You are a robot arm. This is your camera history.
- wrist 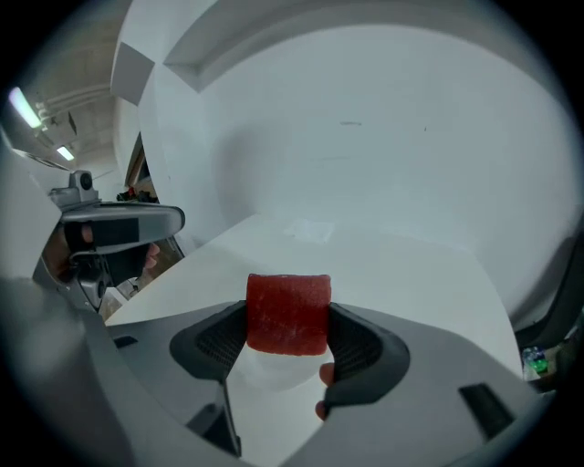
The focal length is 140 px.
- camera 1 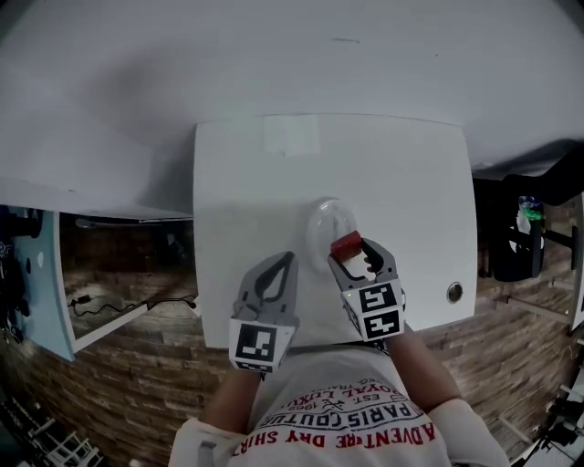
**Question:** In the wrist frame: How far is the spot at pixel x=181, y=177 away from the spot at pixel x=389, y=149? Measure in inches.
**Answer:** 27.7

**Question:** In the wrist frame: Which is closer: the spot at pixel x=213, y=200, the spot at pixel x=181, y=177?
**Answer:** spot at pixel x=181, y=177

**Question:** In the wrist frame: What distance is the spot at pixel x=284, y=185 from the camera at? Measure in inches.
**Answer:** 16.8

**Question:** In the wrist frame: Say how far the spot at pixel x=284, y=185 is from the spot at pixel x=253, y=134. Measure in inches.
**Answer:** 7.7

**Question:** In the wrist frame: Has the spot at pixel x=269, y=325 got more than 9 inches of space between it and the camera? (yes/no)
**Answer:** No.

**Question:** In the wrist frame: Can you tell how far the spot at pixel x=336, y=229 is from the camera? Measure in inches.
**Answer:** 14.9

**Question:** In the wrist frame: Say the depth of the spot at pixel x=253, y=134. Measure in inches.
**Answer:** 14.9

